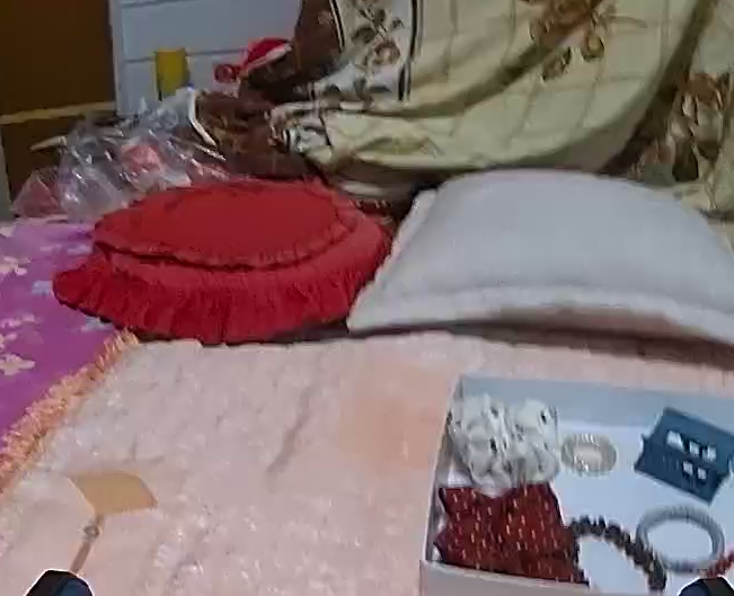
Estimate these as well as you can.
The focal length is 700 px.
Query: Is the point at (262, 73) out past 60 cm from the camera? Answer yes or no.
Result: Yes.
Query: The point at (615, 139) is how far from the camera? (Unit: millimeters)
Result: The depth is 1025 mm.
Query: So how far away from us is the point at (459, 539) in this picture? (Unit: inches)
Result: About 14.3 in from the camera.
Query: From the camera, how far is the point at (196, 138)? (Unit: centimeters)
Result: Its depth is about 108.2 cm.
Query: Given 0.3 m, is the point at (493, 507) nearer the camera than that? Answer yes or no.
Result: No.
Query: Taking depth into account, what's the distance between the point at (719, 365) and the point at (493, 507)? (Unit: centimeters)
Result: Straight line: 33.2 cm.
